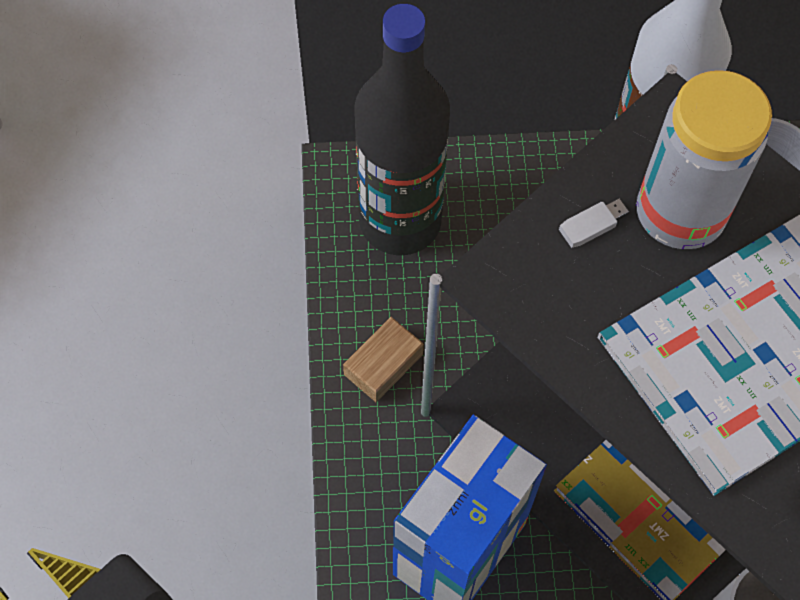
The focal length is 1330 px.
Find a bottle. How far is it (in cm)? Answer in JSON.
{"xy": [401, 141], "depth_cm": 103.2}
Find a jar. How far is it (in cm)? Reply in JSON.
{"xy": [703, 158], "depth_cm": 80.7}
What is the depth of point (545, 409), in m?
1.14
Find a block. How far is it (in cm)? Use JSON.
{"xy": [383, 359], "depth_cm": 113.5}
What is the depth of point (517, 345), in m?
0.88
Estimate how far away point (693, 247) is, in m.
0.90
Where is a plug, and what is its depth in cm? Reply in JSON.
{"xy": [592, 222], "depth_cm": 91.0}
